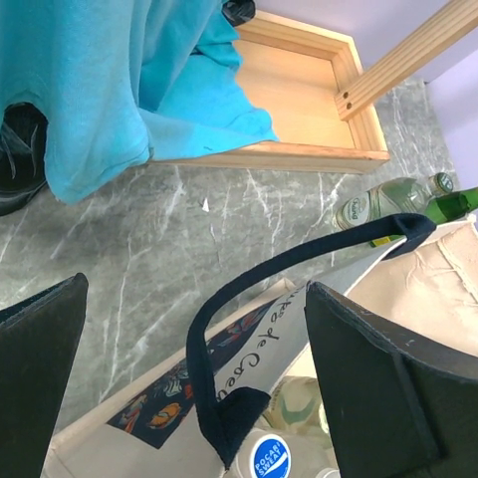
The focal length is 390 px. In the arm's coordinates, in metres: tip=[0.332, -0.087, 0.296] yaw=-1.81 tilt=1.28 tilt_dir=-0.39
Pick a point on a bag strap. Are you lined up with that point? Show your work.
Bag strap: at (225, 420)
Going straight down, the gripper lands at: (77, 350)
Error right in the picture: about 0.034 m
Error up in the picture: about -0.049 m
Picture right, in the arm's axes = (cos(yaw), sin(yaw)) = (cos(-1.81), sin(-1.81)) = (-0.237, -0.972)
Picture up, in the arm's axes = (-sin(yaw), cos(yaw)) = (0.972, -0.237)
Move = error right * picture right + error up * picture up = 0.034 * (-0.237, -0.972) + (-0.049) * (0.972, -0.237) = (-0.056, -0.021) m
New position = tip + move = (0.332, -0.087) + (-0.056, -0.021) = (0.276, -0.108) m
Length of the move = sqrt((-0.056)^2 + (-0.021)^2) = 0.060 m
Lined up (within 0.02 m)? 0.060 >= 0.02, so no
